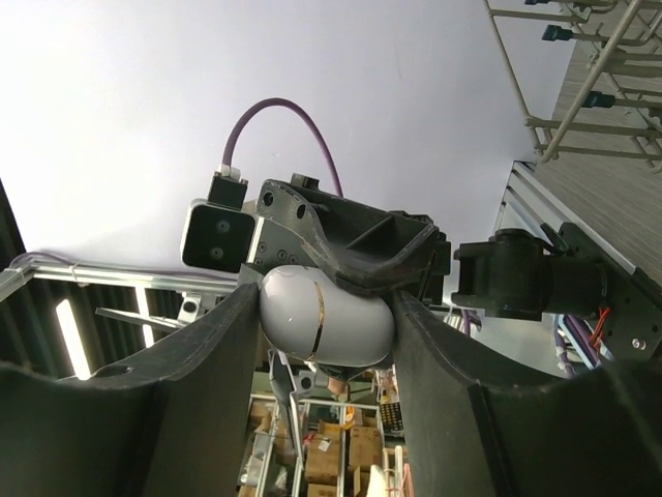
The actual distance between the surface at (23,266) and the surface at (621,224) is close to 97.5 centimeters.
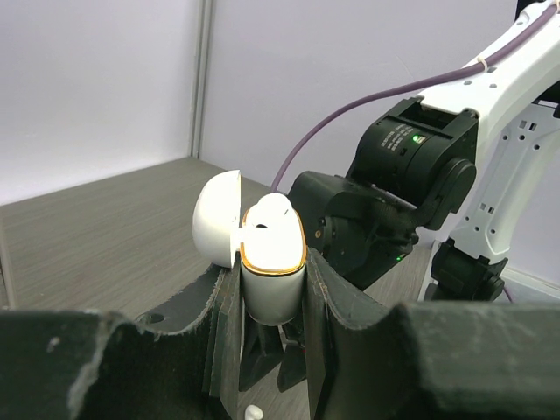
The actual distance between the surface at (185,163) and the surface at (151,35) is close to 32.6 centimeters.
